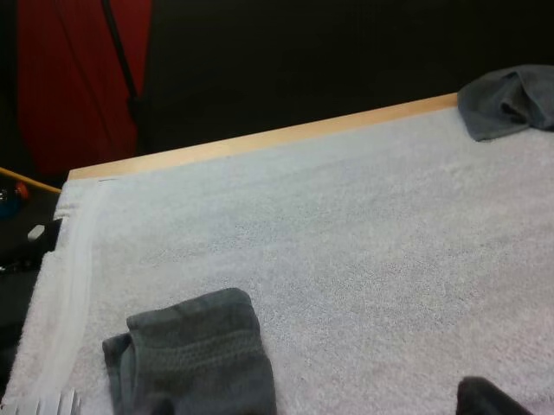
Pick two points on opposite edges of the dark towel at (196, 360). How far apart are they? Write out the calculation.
Actual size ~ 14.4 cm
Endpoints: (109, 376), (262, 349)
Size in pixels = sqrt((262 - 109)**2 + (376 - 349)**2) = 155 px
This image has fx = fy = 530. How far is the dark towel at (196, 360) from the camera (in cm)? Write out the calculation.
Distance = focal length * actual size / size in pixels = 530 * 14.4 / 155 = 49.2 cm
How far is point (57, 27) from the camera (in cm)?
112.9
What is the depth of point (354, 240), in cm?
63.1
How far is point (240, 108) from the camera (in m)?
1.268
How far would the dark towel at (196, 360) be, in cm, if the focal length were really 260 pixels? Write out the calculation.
Distance = focal length * actual size / size in pixels = 260 * 14.4 / 155 = 24.2 cm
